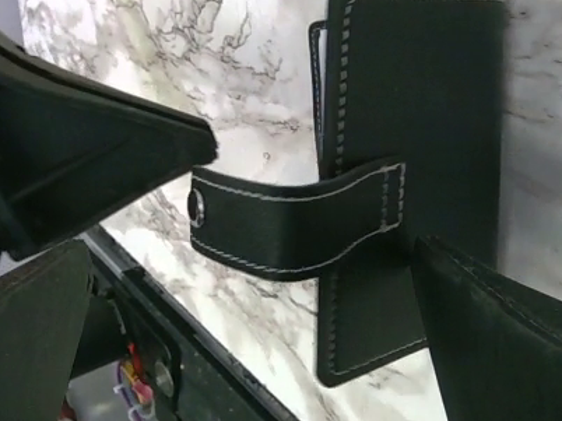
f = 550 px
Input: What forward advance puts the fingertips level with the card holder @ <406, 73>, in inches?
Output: 1.1
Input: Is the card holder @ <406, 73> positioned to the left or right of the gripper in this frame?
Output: right
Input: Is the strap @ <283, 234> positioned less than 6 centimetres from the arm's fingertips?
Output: yes
